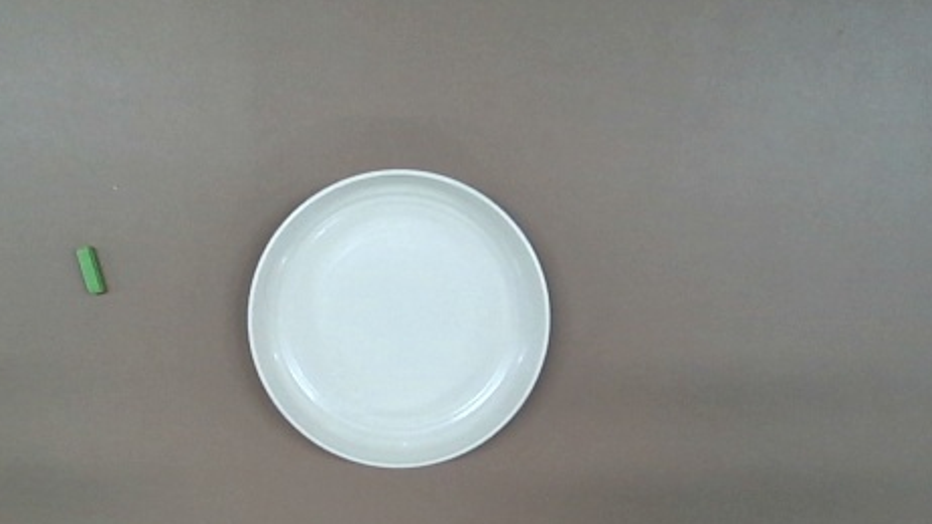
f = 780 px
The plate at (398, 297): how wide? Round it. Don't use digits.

Twenty centimetres

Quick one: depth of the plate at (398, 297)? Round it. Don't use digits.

Fifty-three centimetres

